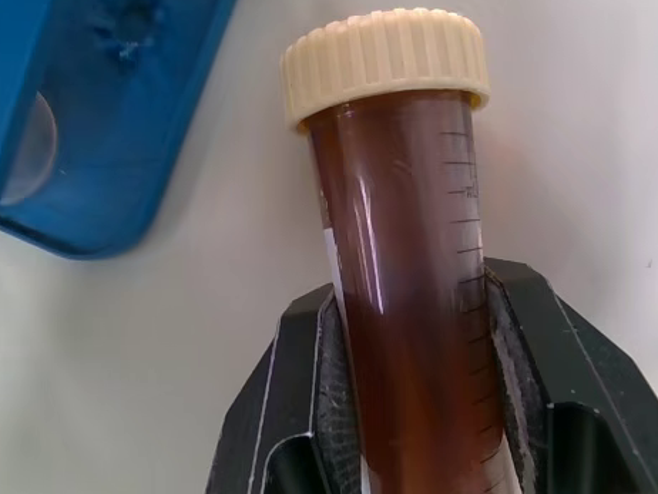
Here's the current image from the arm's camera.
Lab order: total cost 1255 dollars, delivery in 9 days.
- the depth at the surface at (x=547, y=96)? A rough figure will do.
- The depth is 4 inches.
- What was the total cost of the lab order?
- The total cost was 1255 dollars.
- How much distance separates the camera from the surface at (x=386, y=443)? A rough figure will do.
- Around 3 inches.
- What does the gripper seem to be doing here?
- Grasping a capped tube.
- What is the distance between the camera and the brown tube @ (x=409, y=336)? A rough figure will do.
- 3 inches from the camera.
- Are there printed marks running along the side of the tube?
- Yes, a row of short dark lines runs along its side.
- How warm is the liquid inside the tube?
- Can't tell from the photo.
